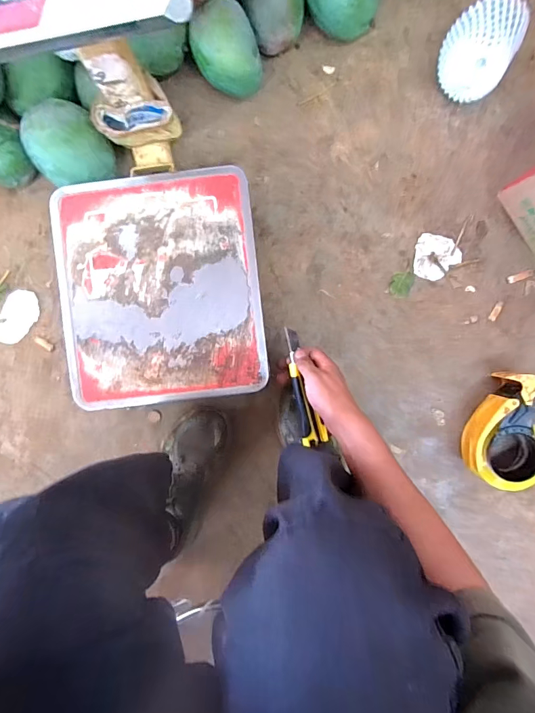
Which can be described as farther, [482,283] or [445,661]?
[482,283]

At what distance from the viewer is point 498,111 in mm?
633

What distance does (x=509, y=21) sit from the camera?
1.805ft

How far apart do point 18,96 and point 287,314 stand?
533 mm

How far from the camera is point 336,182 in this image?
647 millimetres

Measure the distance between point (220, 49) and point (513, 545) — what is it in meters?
0.896

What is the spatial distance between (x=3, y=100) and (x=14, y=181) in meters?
0.110

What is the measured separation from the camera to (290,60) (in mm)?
636

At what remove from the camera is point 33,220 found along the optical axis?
2.143 feet

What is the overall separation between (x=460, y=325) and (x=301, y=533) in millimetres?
536

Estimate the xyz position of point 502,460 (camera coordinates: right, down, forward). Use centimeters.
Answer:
(38.6, 17.1, 63.9)

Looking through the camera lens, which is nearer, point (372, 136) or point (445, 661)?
point (445, 661)

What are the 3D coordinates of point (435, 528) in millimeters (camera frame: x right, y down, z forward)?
(160, 164, 368)

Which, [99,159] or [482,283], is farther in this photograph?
[482,283]

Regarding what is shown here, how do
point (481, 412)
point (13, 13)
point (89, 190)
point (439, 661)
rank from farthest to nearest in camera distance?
1. point (481, 412)
2. point (89, 190)
3. point (13, 13)
4. point (439, 661)

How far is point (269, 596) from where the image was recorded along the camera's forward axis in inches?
7.51

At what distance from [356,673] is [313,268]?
0.566 metres

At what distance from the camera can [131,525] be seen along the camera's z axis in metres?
0.376

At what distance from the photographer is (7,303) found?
65.8 centimetres

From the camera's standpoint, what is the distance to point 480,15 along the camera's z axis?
55.5 cm

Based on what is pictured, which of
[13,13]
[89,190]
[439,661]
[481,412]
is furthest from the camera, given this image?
[481,412]

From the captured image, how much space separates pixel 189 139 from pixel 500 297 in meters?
0.576

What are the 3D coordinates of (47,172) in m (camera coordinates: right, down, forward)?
(-0.334, -0.280, 0.575)
